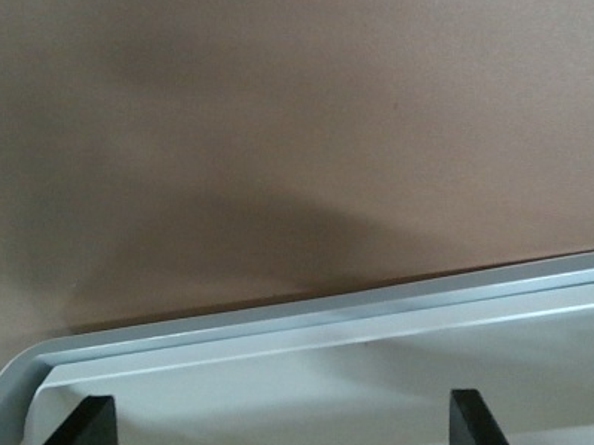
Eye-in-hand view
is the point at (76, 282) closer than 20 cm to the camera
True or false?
false
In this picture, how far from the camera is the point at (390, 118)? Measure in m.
0.197 m
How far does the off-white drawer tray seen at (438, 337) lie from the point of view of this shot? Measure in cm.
20.7 cm
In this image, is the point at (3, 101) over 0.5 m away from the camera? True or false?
false
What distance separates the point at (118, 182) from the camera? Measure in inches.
8.7 in
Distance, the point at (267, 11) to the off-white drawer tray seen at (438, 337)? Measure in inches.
5.0 in
